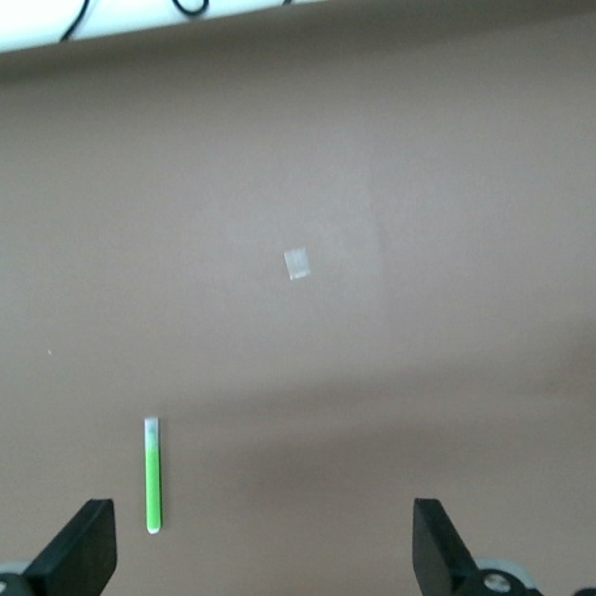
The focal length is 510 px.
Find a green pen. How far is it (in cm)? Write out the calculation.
Location: (153, 475)
Edge pixels: (152, 417), (154, 533)
Size in the image = sqrt((154 - 152)**2 + (533 - 417)**2) = 116 px
Real size ~ 13.6 cm
Distance from the camera = focal length * real size / size in the image = 510 * 13.6 / 116 = 59.8 cm
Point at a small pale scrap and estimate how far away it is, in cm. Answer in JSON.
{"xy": [296, 264], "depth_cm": 56.5}
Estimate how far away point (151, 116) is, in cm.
56.6
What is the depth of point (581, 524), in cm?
56.2
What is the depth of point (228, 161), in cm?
56.4
